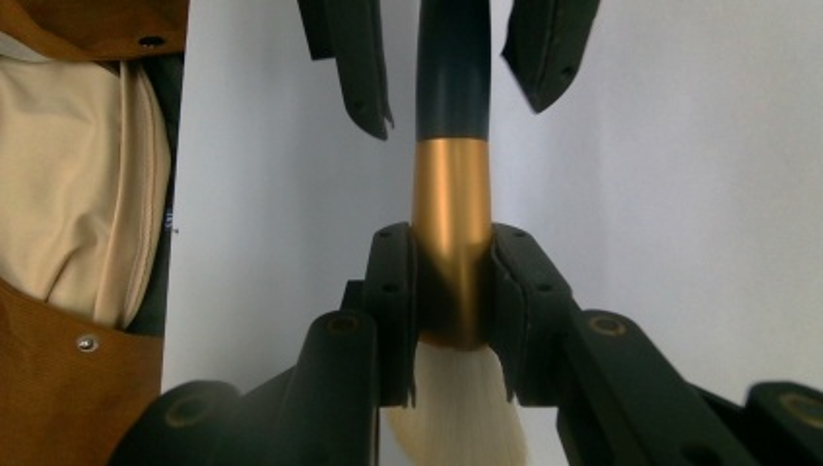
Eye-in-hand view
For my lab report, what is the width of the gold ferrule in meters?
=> about 0.015m
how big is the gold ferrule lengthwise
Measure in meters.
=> about 0.040m
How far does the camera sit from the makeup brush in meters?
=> about 0.078m
